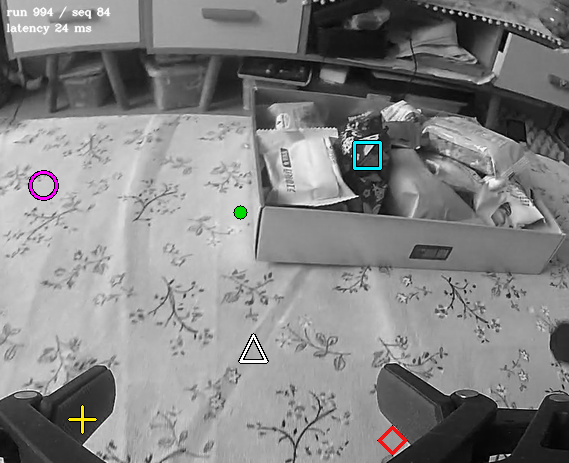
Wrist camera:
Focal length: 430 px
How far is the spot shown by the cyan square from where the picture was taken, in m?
0.309m

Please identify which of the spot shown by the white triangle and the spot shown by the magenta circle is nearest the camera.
the spot shown by the white triangle

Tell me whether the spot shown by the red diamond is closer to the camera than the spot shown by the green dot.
yes

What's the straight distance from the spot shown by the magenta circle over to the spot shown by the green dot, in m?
0.180m

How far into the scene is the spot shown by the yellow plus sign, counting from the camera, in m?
0.102m

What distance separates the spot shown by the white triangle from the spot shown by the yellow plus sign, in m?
0.148m

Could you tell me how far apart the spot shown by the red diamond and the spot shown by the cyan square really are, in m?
0.195m

